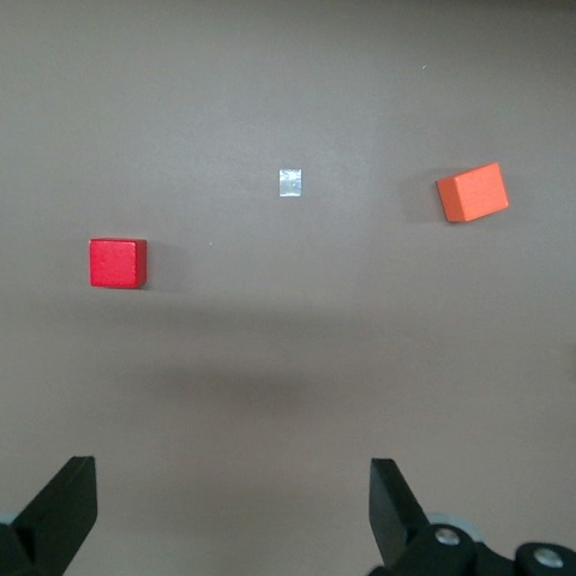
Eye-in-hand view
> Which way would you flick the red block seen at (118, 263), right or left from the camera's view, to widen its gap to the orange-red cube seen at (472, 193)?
left
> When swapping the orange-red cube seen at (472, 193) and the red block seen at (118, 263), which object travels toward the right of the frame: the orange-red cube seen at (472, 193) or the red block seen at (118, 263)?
the red block
